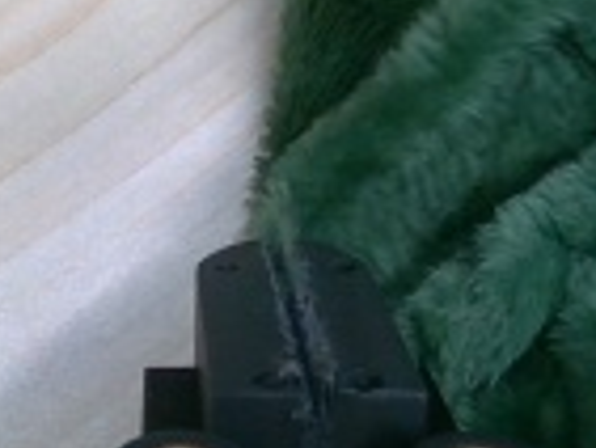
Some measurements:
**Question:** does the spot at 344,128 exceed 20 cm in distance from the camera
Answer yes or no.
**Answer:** No

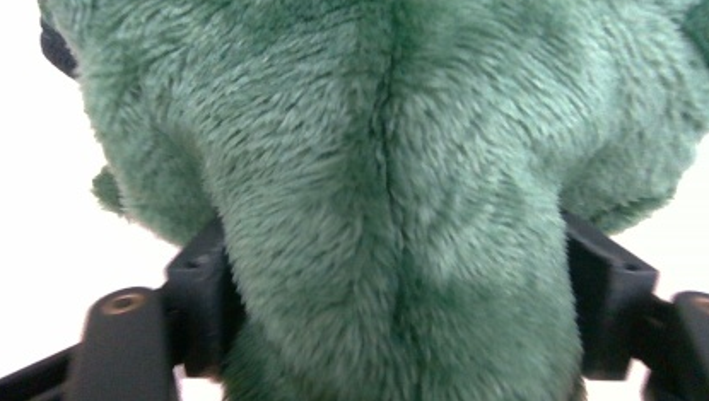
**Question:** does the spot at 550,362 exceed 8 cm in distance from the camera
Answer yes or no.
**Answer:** No

